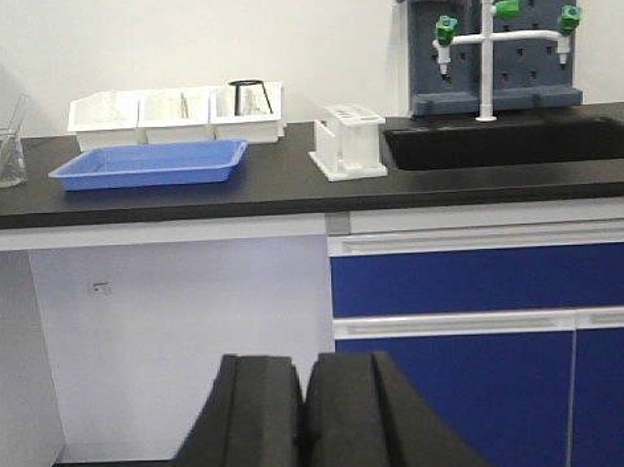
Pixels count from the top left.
what is distance of the spot at <119, 48> to the camera
Measure in feet. Reply in plain English.
Answer: About 5.4 feet.
How far from the spot at <547, 13> is the spot at <292, 265>? Measure in feet. Reply in plain English.
Answer: Roughly 2.8 feet.
In three-dimensional space, how far apart are the spot at <28, 27> and the spot at <119, 48>? Measure in feet. Reply in plain English.
Answer: Roughly 0.8 feet in a straight line.
how far is it the spot at <127, 102> to the spot at <474, 122>
Measure in feet. Reply in plain English.
Answer: Just about 2.8 feet.
Tell me how far into the scene the spot at <292, 265> sits, measured from the camera. Measure in feet. Reply in plain English.
Answer: Depth: 4.7 feet.
Which lies at a shorter distance from the camera: the spot at <390, 375> or the spot at <547, 13>? Reply in plain English.
Answer: The spot at <390, 375>, by the look of it.
